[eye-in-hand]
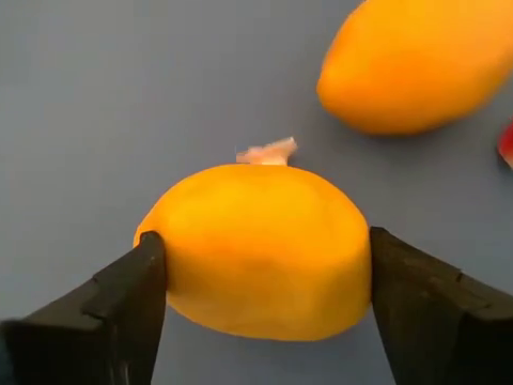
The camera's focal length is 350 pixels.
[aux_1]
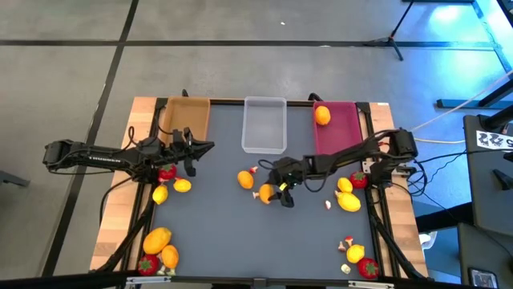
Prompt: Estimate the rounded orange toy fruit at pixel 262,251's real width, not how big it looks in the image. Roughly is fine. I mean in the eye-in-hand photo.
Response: 6cm.

